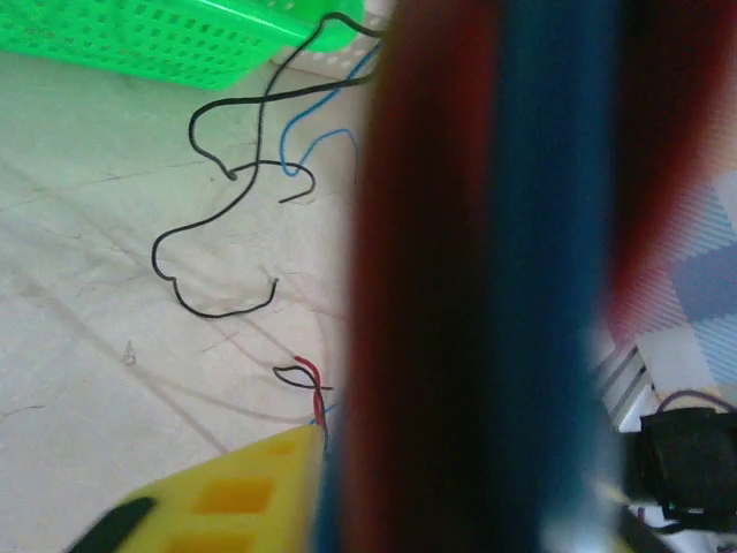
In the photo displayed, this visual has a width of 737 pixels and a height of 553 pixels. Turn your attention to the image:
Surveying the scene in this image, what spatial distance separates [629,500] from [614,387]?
0.703ft

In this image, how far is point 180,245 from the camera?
0.789 feet

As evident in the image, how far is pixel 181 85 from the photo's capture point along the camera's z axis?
27.4 cm

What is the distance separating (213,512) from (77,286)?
0.581 feet

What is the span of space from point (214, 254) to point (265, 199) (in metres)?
0.056

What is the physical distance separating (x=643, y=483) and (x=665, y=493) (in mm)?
22

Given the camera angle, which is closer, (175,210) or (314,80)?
(175,210)

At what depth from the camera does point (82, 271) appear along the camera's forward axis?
20.5 centimetres

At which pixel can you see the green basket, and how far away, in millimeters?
(150,35), 204 millimeters

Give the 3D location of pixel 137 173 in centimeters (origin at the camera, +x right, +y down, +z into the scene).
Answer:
(-11.9, -5.5, 23.8)

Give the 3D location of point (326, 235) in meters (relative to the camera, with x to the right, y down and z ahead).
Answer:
(-0.025, -0.029, 0.315)

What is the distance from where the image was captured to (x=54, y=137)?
0.706ft

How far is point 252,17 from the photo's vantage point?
190mm

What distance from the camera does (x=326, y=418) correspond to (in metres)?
0.265

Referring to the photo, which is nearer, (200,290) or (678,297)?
(200,290)

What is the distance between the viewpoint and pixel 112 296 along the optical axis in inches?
8.26

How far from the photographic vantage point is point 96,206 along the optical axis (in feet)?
0.714

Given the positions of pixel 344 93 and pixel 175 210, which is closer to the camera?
pixel 175 210
